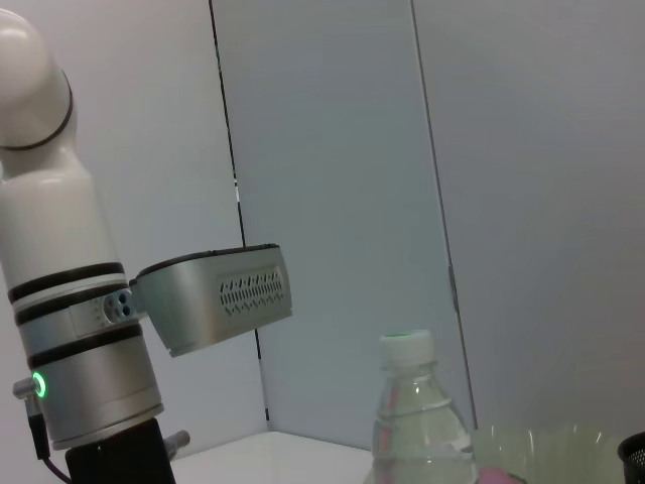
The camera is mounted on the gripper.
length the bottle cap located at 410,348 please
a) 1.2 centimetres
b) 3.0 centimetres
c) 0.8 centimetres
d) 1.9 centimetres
b) 3.0 centimetres

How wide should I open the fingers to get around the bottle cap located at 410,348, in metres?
0.019 metres

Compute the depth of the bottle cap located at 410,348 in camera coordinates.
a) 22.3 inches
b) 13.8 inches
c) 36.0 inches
b) 13.8 inches

